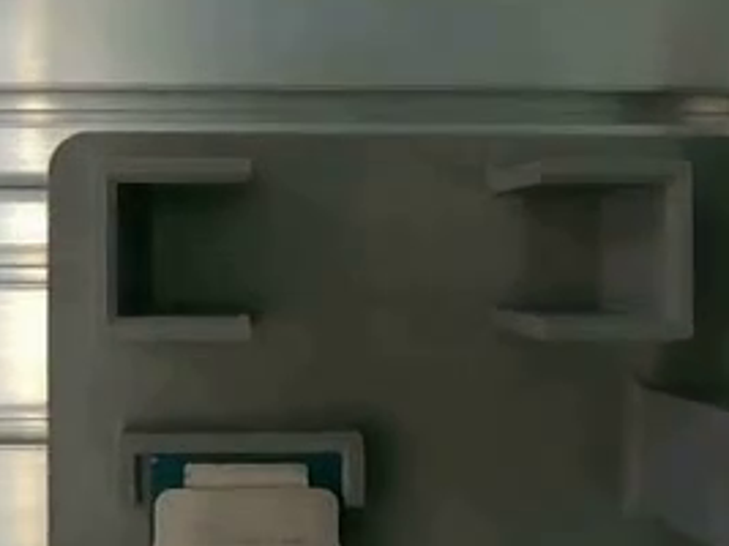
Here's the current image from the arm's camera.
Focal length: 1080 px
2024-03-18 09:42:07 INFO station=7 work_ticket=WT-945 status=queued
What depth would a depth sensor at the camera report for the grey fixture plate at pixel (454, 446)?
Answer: About 269mm
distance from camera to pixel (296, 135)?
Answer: About 261mm
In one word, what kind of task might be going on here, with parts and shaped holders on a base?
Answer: Assembly
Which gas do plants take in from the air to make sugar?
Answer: Carbon dioxide
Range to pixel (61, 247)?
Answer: About 254mm
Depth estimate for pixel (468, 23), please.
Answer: About 273mm
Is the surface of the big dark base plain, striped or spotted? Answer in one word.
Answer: Plain
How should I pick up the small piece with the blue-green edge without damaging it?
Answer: Gently, by its edges
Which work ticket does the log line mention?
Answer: WT-945
